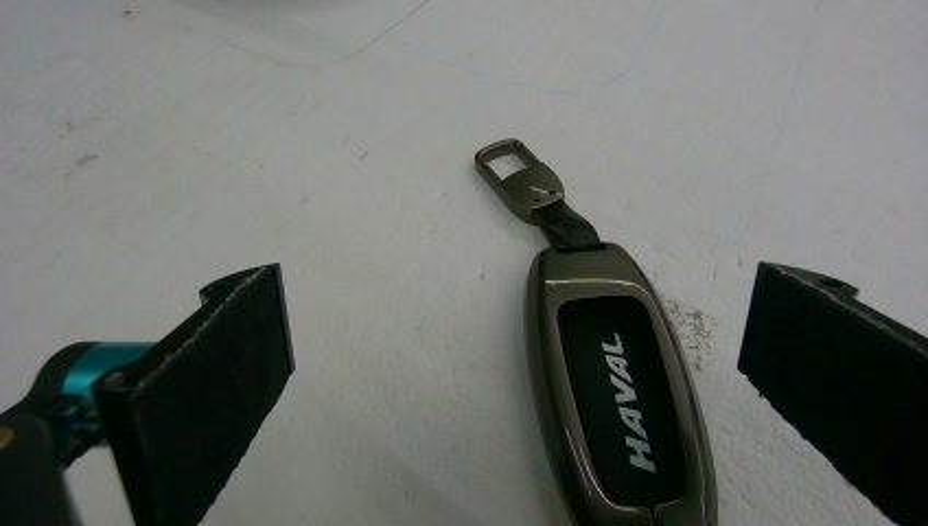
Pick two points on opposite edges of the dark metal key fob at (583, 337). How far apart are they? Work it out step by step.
Actual size ~ 3.9 cm
Edges: (527, 352), (665, 317)
Size in the image = sqrt((665 - 527)**2 + (352 - 317)**2) = 142 px
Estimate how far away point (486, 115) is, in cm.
21.4
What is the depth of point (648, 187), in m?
0.18
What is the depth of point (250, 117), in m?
0.22
